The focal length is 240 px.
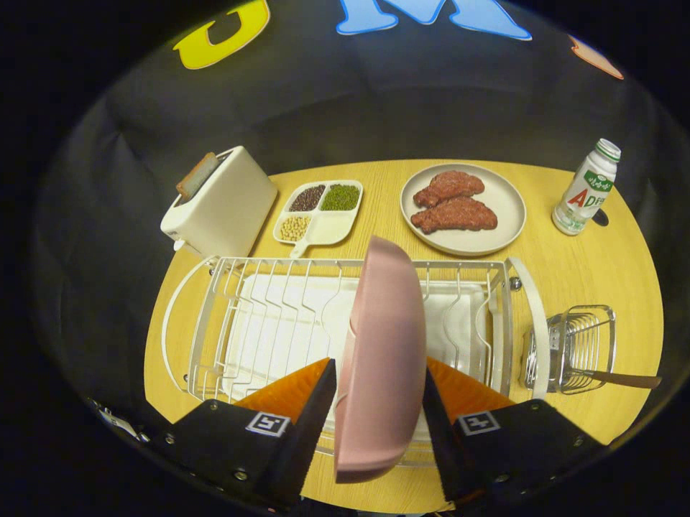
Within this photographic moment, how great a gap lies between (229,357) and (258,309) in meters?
0.11

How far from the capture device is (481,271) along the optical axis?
0.27 m

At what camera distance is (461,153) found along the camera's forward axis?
0.41 metres

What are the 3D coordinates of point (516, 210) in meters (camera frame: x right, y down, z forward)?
(0.261, -0.091, 0.287)

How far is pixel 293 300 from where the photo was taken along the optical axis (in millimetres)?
335

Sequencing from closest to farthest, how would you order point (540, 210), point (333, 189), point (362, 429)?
point (362, 429), point (540, 210), point (333, 189)

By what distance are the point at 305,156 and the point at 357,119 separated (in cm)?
17.4

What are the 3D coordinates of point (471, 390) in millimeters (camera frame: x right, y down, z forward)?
(58, 74, 84)

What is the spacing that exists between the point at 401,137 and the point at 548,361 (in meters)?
0.50

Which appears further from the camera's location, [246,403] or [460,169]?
[460,169]

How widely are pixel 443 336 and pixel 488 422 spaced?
202mm

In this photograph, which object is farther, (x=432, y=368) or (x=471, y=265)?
(x=471, y=265)

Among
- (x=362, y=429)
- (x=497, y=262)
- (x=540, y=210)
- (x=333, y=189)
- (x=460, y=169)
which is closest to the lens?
(x=362, y=429)

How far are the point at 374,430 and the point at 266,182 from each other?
51.9 cm

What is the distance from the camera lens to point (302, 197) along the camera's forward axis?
470 millimetres

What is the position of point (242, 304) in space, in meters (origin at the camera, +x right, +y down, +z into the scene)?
(-0.173, 0.085, 0.361)

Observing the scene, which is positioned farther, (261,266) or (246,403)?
(261,266)

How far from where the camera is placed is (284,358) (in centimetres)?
28.9

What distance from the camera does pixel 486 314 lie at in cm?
23.7

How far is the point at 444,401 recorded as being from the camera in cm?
8.0

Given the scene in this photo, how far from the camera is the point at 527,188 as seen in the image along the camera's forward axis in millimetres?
323

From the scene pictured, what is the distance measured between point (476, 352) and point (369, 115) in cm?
50.5

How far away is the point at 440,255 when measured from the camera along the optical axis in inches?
12.16
